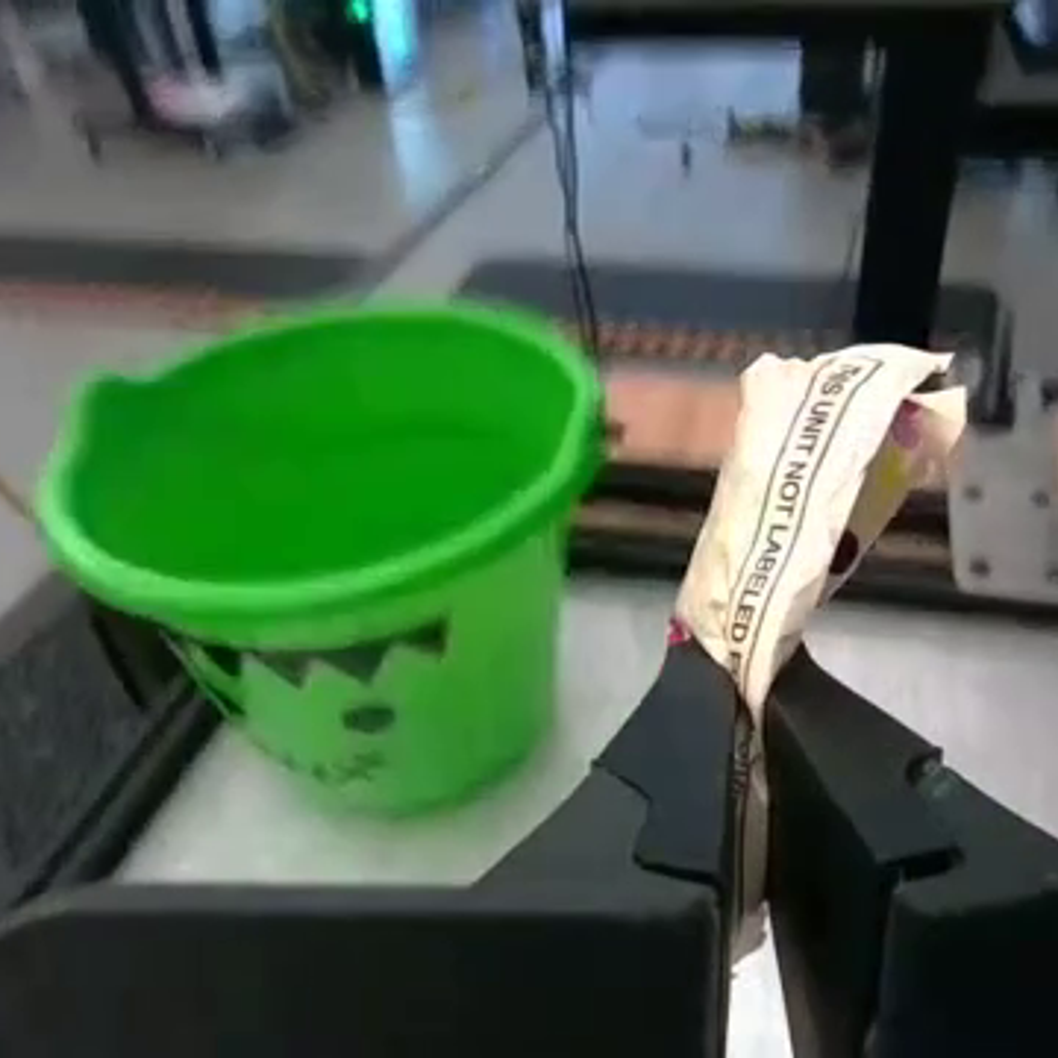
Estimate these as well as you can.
Quick check: width of the green bucket at pixel (310, 489) (cm)? -> 14.7
